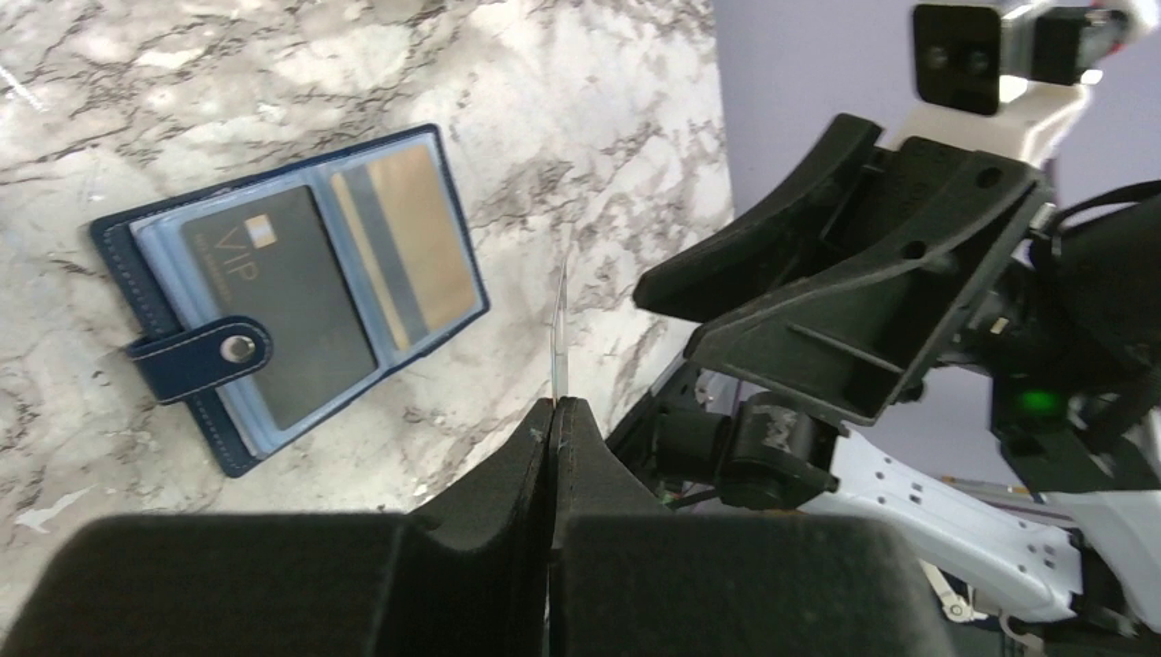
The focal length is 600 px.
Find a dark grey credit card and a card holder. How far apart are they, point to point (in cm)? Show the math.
Dark grey credit card: pixel (259, 245), depth ≈ 22.1 cm
Card holder: pixel (300, 267), depth ≈ 23.6 cm
Gap across the image ≈ 1.1 cm
Depth gap = 23.6 − 22.1 = 1.5 cm
Straight-line distance = √(gap across the image² + depth gap²) = √(1.1² + 1.5²) = 1.9 cm
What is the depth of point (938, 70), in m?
0.23
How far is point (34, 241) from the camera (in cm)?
17.7
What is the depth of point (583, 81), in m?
0.41
